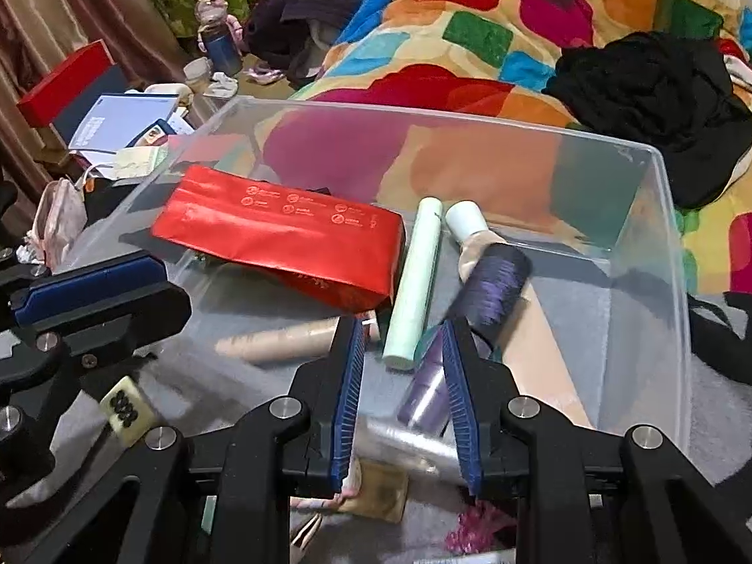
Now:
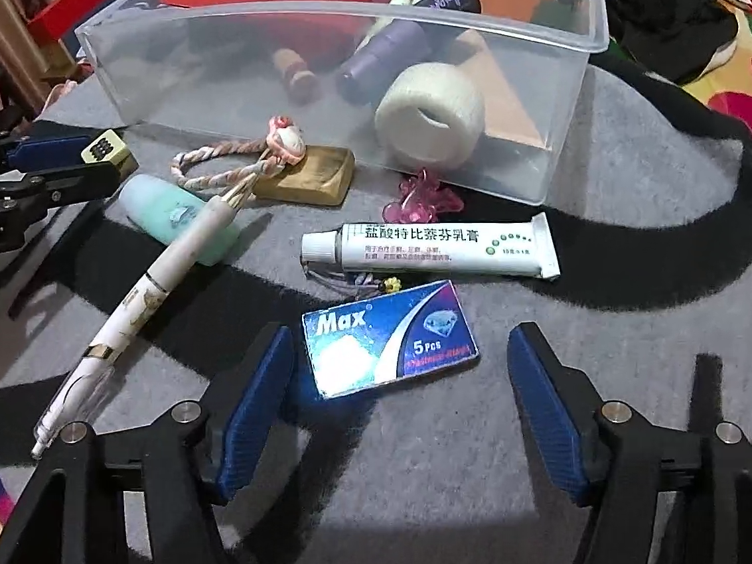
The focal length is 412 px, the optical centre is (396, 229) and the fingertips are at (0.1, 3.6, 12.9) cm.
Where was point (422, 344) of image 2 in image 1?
out of view
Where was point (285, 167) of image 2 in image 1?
[345, 498]
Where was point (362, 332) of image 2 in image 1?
out of view
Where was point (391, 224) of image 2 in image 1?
[454, 558]
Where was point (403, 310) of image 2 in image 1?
out of view
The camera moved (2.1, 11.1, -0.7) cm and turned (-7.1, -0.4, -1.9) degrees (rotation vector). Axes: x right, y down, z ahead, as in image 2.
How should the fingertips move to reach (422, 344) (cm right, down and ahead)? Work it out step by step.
Same point in image 1: out of view, so can't triangulate
Depth by eye ≈ 11.5 cm
Right of the camera = (x - centre x) · depth / focal length = (422 - 396) · 11.5 / 412 = 0.7 cm
Down from the camera = (y - centre y) · depth / focal length = (344 - 229) · 11.5 / 412 = 3.2 cm
From the fingertips = (right, down, depth) - fingertips = (0.7, 3.2, 11.5) - (0.1, 3.6, 12.9) = (0.6, -0.4, -1.4) cm
Between the fingers? yes
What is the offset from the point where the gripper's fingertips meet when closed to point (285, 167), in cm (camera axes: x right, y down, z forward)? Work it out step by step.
Same point in image 1: (345, 498)
Lens distortion: too large to triangulate
Depth by eye ≈ 15.8 cm
Right of the camera ≈ -4.4 cm
Down from the camera ≈ -2.5 cm
From the fingertips = (right, down, depth) - fingertips = (-4.4, -2.5, 15.8) - (0.1, 3.6, 12.9) = (-4.5, -6.1, 2.9) cm
Between the fingers? no
